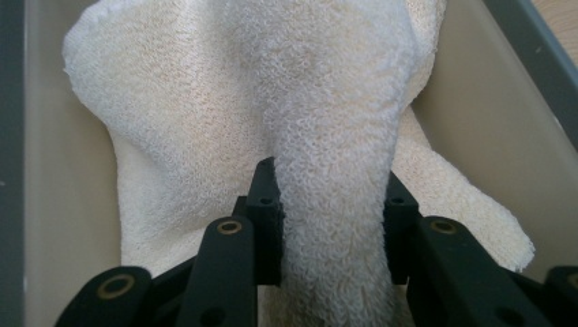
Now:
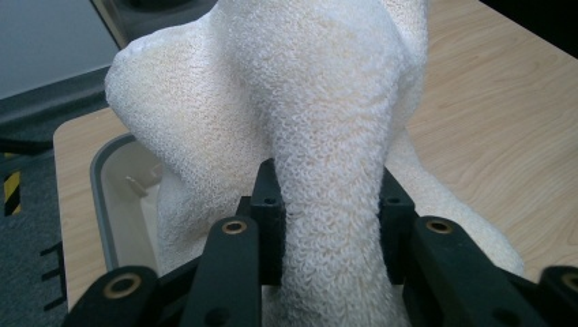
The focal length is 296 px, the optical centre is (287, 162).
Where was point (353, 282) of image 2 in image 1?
moved
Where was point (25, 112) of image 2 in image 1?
out of view
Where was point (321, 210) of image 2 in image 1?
moved
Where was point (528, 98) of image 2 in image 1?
out of view
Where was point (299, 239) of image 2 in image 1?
moved
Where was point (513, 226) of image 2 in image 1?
out of view
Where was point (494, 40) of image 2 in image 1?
out of view
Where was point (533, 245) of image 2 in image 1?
out of view
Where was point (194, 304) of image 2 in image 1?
on the gripper
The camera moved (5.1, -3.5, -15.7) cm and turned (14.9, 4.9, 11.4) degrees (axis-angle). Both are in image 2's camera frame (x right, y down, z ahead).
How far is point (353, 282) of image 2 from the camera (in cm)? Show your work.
Same point in image 1: it moved, so can't triangulate
Depth ≈ 7.4 cm
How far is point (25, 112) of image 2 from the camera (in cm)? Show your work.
Same point in image 1: out of view, so can't triangulate
Depth ≈ 124.5 cm
